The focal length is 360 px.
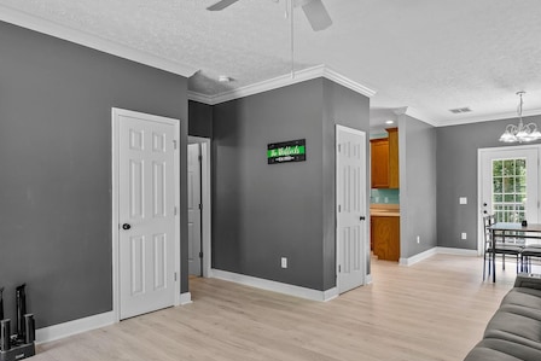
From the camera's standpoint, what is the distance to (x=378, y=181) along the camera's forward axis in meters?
7.30

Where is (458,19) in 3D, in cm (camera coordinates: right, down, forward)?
(159, -135, 295)

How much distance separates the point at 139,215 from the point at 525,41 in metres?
4.16

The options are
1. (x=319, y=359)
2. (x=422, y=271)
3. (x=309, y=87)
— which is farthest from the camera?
(x=422, y=271)

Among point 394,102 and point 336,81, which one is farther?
point 394,102

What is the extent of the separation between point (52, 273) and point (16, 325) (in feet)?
1.47

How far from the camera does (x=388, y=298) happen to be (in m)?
4.11

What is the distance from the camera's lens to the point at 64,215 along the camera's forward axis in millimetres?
3260

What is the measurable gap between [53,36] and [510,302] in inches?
165

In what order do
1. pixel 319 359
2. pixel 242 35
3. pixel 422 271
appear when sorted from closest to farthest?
1. pixel 319 359
2. pixel 242 35
3. pixel 422 271

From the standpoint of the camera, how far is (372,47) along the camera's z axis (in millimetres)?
3588

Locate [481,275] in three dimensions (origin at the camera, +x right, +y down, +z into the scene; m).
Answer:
(3.14, 1.42, 5.06)

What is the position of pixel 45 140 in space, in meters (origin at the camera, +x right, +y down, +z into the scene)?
(-1.91, -0.34, 3.18)

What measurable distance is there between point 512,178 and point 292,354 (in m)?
5.73

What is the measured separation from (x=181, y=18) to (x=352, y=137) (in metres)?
2.56

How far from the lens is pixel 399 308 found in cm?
375

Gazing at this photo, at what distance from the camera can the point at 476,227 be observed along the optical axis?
659 centimetres

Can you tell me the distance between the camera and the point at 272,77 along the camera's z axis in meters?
4.55

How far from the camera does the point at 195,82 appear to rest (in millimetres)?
4802

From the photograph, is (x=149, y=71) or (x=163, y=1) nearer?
(x=163, y=1)

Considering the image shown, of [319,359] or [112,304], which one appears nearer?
[319,359]

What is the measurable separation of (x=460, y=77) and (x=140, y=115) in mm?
3855

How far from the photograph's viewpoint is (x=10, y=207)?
9.80ft
